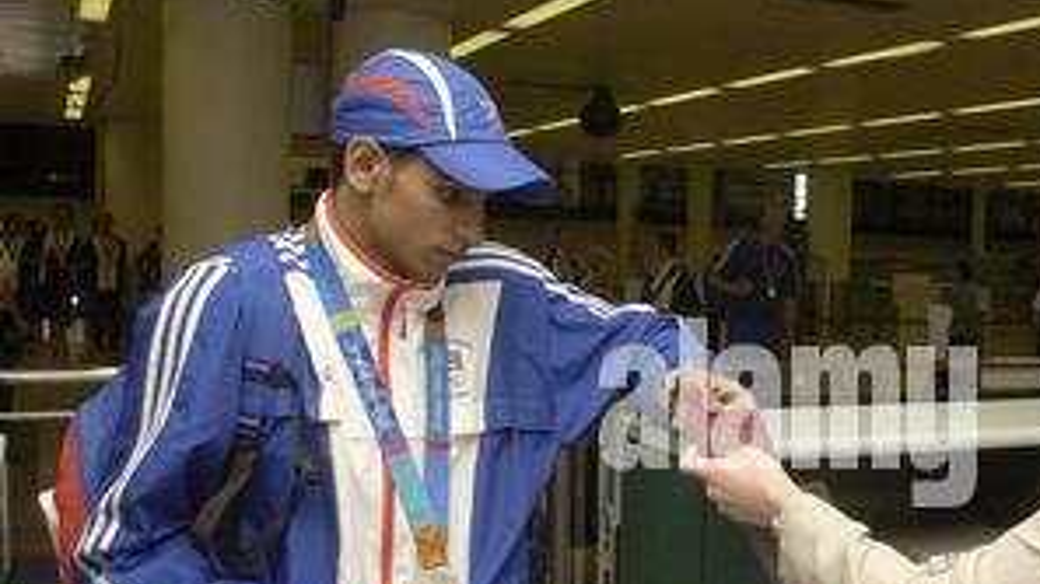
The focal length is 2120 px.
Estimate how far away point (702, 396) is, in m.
2.467
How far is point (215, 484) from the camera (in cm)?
219.4
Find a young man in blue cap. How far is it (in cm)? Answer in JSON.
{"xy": [358, 456], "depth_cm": 225.2}
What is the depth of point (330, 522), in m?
2.244
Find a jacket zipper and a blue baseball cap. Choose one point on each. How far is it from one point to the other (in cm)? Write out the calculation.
Jacket zipper: at (390, 522), depth ≈ 227.0 cm
Blue baseball cap: at (435, 120), depth ≈ 226.0 cm
Difference in the image plane ≈ 43.2 cm
Depth difference = 227.0 - 226.0 = 1.0 cm
Distance = √(difference in the image plane² + depth difference²) = √(43.2² + 1.0²) = 43.2 cm
